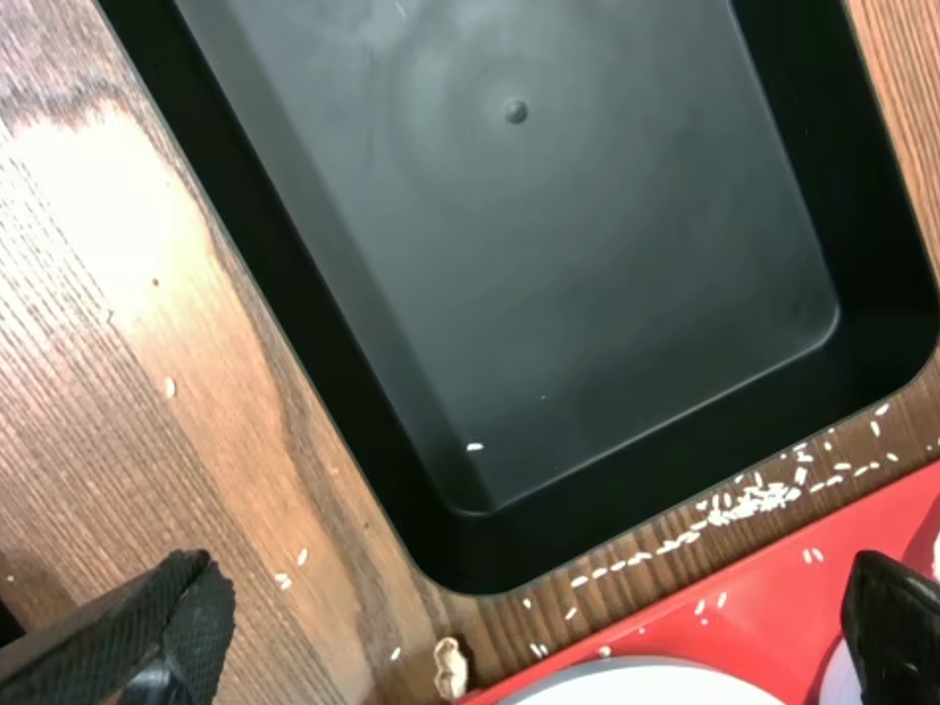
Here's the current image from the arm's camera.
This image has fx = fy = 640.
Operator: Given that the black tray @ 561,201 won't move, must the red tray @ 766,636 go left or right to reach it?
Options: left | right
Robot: left
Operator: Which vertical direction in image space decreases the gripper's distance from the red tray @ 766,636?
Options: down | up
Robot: down
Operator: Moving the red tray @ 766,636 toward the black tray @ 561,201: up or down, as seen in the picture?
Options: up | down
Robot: up
